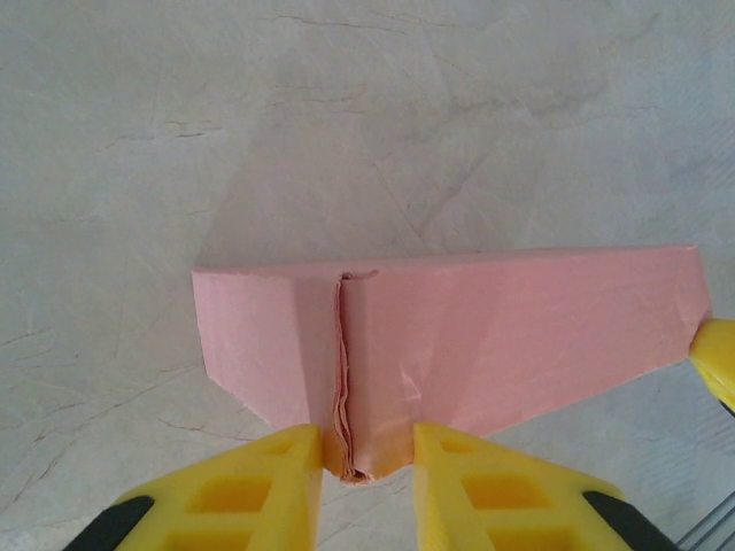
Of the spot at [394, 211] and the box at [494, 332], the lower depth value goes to the box at [494, 332].
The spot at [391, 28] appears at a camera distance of 0.207 m.
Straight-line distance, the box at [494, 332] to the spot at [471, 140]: 0.164 m.
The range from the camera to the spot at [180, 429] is 0.164 m.
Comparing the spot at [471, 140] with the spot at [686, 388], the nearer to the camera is the spot at [471, 140].
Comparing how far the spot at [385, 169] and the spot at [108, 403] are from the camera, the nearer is the spot at [108, 403].
